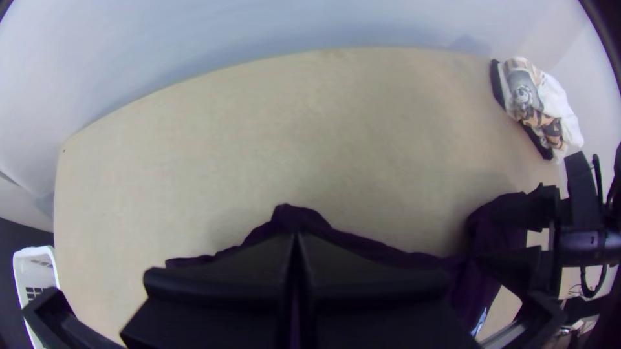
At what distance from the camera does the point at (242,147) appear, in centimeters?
27.3 cm.
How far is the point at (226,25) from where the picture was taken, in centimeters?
26.5 cm.
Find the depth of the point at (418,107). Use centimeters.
29.8 cm.
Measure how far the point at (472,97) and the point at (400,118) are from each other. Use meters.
0.212 m.
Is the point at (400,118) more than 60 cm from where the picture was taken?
No.
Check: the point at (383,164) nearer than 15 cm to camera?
No.
